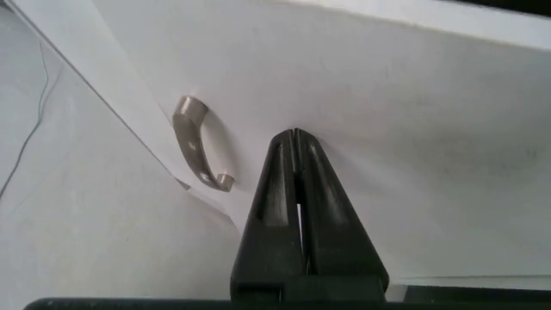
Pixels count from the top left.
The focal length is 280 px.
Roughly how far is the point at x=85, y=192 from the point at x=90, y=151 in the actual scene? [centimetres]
13.9
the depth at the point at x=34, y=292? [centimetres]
77.4
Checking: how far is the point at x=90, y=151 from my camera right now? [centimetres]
91.7
